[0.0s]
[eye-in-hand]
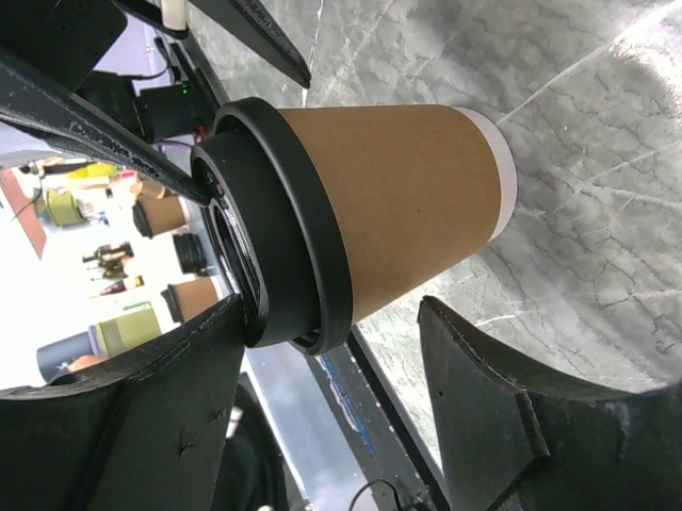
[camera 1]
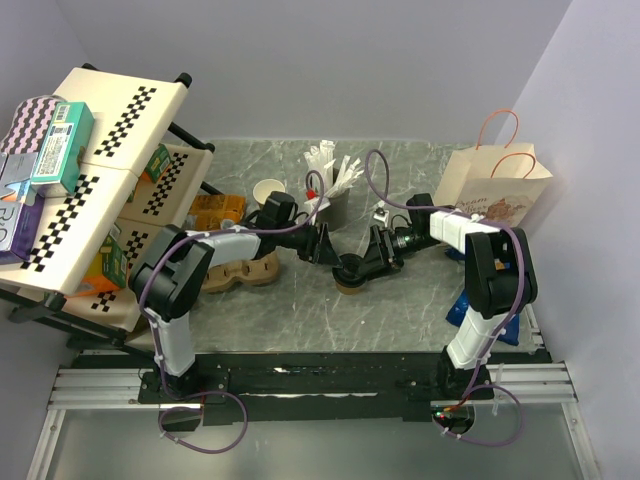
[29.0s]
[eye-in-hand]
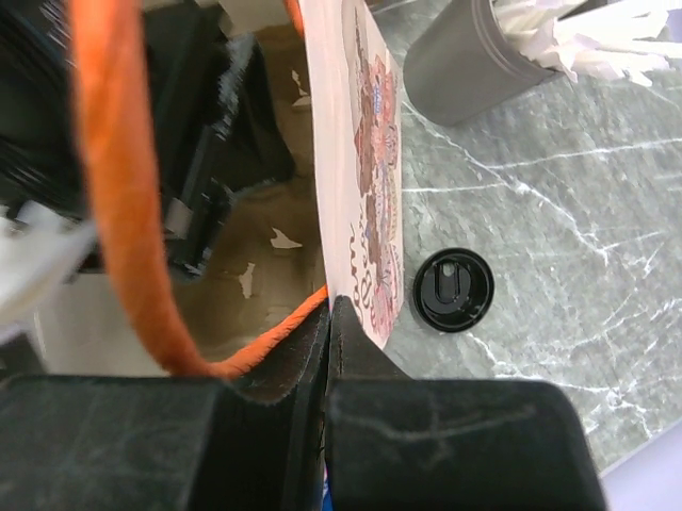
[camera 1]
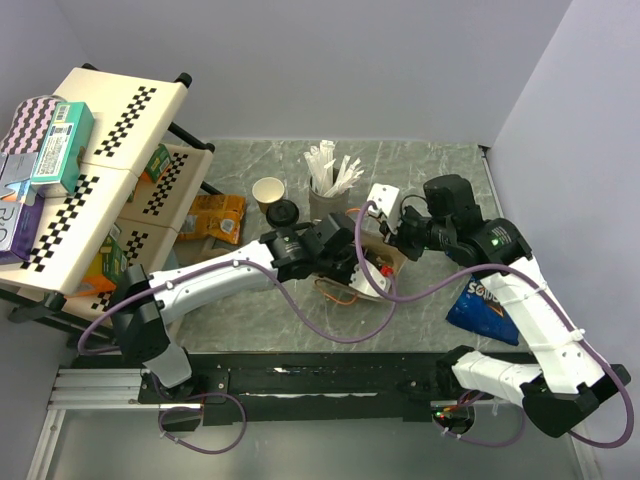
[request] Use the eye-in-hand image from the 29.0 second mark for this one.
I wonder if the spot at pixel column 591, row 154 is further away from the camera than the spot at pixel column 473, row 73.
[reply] Yes
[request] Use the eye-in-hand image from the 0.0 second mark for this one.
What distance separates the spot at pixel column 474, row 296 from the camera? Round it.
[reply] 20 centimetres
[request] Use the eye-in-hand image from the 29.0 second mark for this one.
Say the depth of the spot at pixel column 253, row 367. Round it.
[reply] 8 centimetres
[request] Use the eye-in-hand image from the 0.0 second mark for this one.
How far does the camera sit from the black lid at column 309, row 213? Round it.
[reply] 11 centimetres
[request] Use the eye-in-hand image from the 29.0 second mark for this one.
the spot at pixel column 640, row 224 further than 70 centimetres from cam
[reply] No
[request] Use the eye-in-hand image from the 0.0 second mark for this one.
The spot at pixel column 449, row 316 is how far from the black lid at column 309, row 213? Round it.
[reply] 5 centimetres
